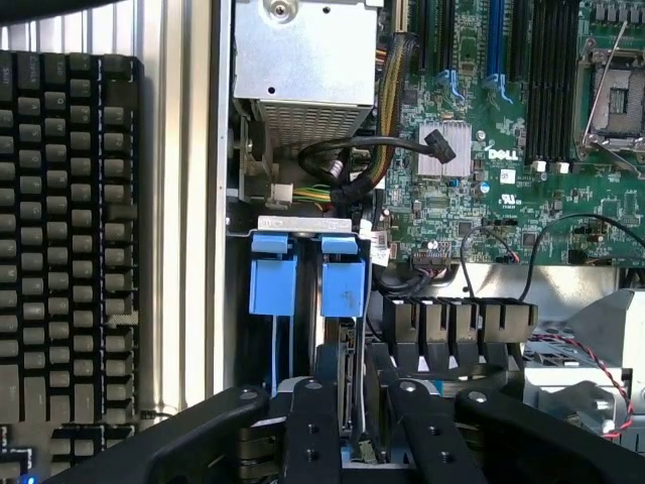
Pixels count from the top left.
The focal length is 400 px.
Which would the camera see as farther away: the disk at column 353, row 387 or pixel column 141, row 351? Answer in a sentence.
That's pixel column 141, row 351.
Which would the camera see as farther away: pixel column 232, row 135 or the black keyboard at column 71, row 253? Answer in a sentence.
That's the black keyboard at column 71, row 253.
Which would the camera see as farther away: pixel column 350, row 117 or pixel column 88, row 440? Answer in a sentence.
That's pixel column 88, row 440.
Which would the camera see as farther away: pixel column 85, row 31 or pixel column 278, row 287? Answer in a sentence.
That's pixel column 85, row 31.
